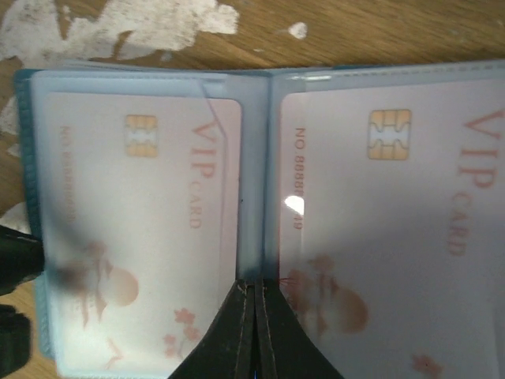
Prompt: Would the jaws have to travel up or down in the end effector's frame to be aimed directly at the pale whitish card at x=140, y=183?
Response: up

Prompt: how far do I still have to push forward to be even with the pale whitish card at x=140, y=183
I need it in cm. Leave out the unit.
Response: 1.0

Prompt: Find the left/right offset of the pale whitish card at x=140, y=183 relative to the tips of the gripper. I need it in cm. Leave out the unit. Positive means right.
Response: -3.3

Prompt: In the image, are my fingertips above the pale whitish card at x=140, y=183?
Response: no

